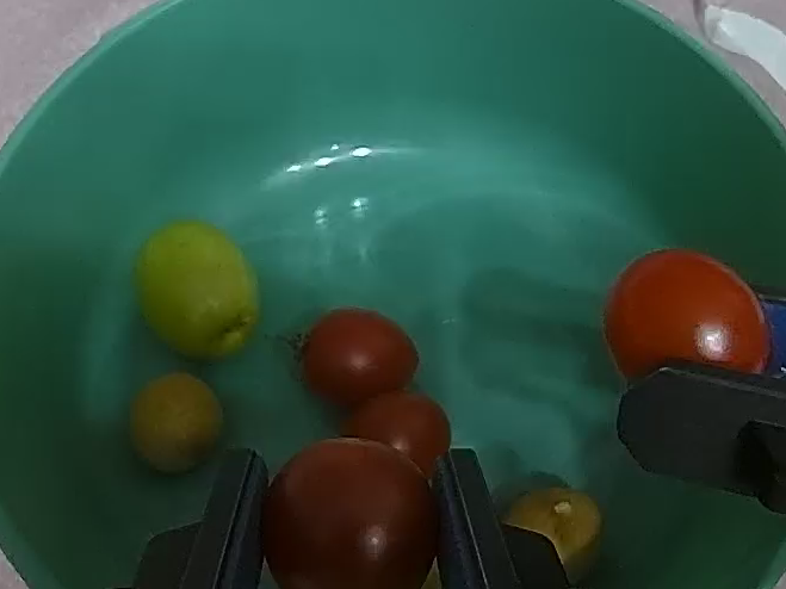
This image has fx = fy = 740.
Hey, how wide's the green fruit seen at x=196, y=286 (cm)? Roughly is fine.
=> 3 cm.
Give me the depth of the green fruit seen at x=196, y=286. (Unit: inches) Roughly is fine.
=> 8 in.
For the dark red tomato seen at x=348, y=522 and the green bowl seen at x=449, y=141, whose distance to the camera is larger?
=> The green bowl.
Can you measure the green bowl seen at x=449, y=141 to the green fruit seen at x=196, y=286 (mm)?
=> 100 mm.
